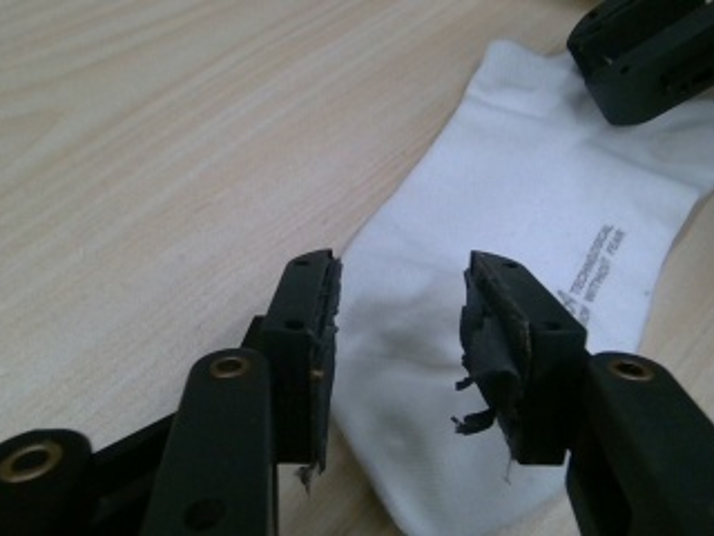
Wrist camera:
Operator: For this image, determine the depth of pixel <581, 182>. Write numbers in words.
Robot: sixteen centimetres
Operator: What's the straight distance from pixel <101, 487> over to pixel <52, 235>? Write numbers in words.
Robot: ten centimetres
Operator: I'd like to know which is nearer the camera: pixel <429, 175> or pixel <311, 494>.
Robot: pixel <311, 494>
Operator: Checking: how far is pixel <280, 30> from my camera right now? Write numbers in words.
Robot: nineteen centimetres
Operator: what's the real distance pixel <311, 494> to pixel <581, 182>
Write numbers in words.
Robot: thirteen centimetres
Operator: How far back from the lens is pixel <101, 487>? Write numbers in words.
Robot: six centimetres
Operator: When you look at this photo, can you tell me which of the two, pixel <436, 81> or pixel <52, 235>, is positioned farther away from the camera that took it?
Robot: pixel <436, 81>
Operator: I need the actual distance from pixel <429, 175> to pixel <436, 81>, not the on-screen one. Write numbers in words.
Robot: five centimetres
